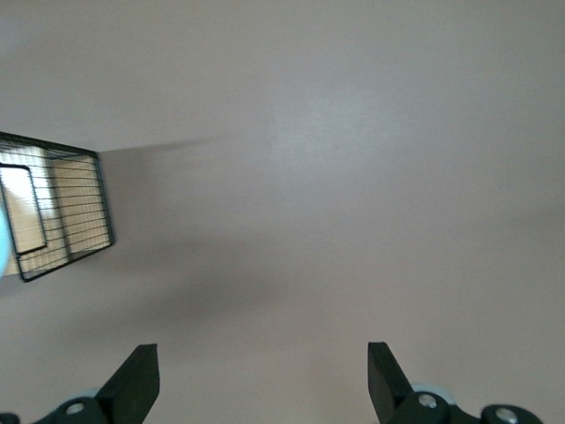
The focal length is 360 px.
Q1. which one closer to camera, the spot at <214, 218> or the spot at <138, 419>?
A1. The spot at <138, 419>, by the look of it.

Q2. The spot at <505, 94> closer than 50 inches to the lens? (yes/no)
A2. yes

Q3. From this vantage point, how far off is the spot at <119, 82>, in inches?
A3. Its depth is about 23.7 inches.

Q4. Say the depth of the spot at <319, 212>. Report lengths in inches.
A4. Maybe 25.2 inches.

Q5. Using depth, how far is the spot at <157, 311> from the spot at <119, 82>, in inches?
A5. They're about 15.5 inches apart.

Q6. I want to know how far the spot at <157, 311> is from the camera. Report lengths in inches.
A6. It's about 25.2 inches away.

Q7. How far away does the spot at <507, 309> sit from the point where this was shot, in inches?
A7. The spot at <507, 309> sits about 26.7 inches away.

Q8. How much distance lies between the spot at <214, 218> and the spot at <138, 419>, point to point, in inches?
A8. Somewhere around 20.1 inches.

